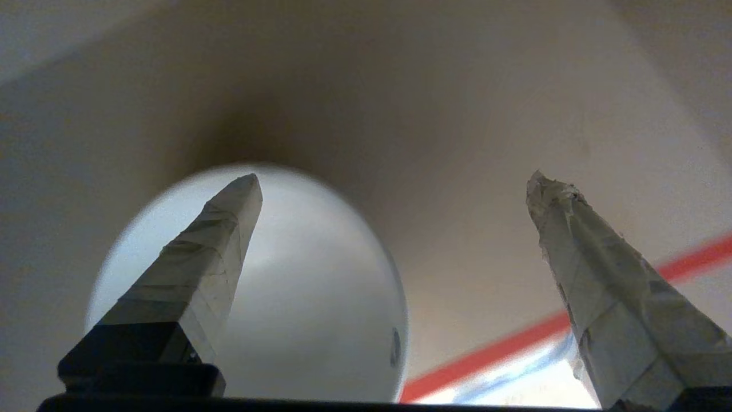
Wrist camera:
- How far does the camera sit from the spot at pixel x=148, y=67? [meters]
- 0.203 m
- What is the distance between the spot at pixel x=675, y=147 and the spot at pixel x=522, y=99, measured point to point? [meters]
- 0.075 m
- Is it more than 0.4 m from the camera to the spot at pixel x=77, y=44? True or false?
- false
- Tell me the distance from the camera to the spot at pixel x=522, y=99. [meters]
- 0.181 m
